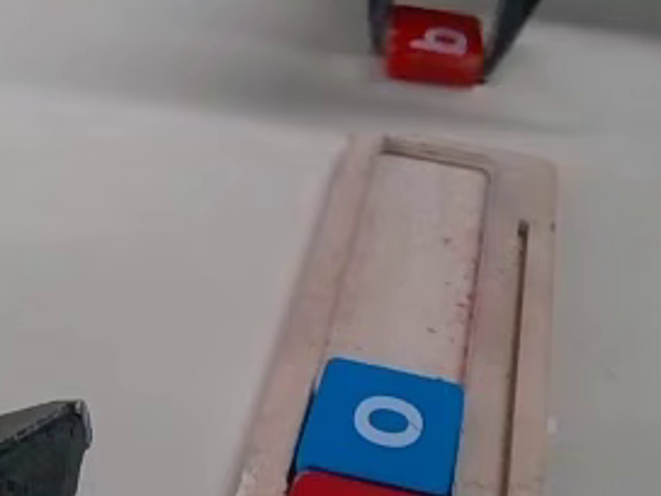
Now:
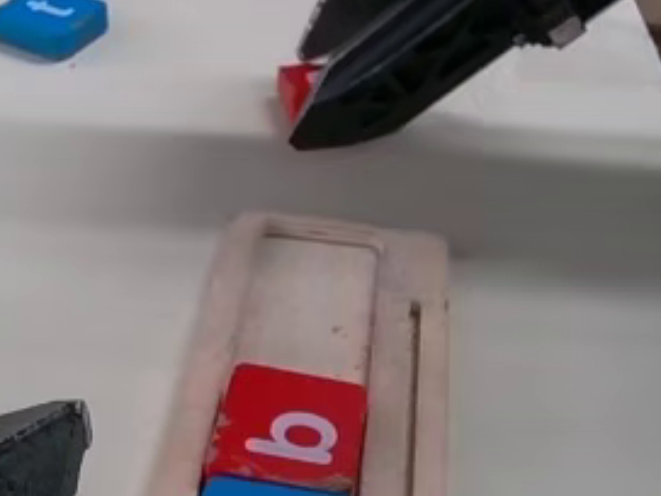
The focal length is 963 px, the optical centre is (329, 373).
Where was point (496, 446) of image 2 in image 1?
[596, 357]
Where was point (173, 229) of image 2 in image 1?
[295, 141]
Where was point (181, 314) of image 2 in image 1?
[301, 218]
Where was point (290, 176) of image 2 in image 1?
[407, 100]
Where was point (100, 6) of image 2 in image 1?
out of view
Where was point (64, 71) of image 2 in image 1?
out of view
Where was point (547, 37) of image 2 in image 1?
moved
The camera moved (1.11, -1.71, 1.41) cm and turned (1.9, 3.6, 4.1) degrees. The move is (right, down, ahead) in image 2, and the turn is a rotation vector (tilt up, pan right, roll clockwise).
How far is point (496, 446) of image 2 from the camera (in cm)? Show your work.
Same point in image 1: (596, 357)
Lens distortion: small
With the camera's turn undone = (596, 357) rotated by (-1.9, -3.6, -4.1) degrees = (531, 372)
Shift in y = 372 - 446 = -74 px
Pixels from centre = 372 - 373 = -1 px
Depth = (focal length × move down - pixels from centre × move ahead) / shift = (963 × (-1.71) - (-1) × 1.41) / (-74) = (-1646.73 - (-1.41)) / (-74) = -1645.32 / (-74) = 22.2 cm
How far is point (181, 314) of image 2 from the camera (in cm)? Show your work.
Same point in image 1: (301, 218)
Lens distortion: small
With the camera's turn undone = (301, 218) rotated by (-1.9, -3.6, -4.1) degrees = (231, 255)
Shift in y = 255 - 314 = -59 px
Pixels from centre = 255 - 373 = -118 px
Depth = (focal length × move down - pixels from centre × move ahead) / shift = (963 × (-1.71) - (-118) × 1.41) / (-59) = (-1646.73 - (-166.38)) / (-59) = -1480.35 / (-59) = 25.1 cm
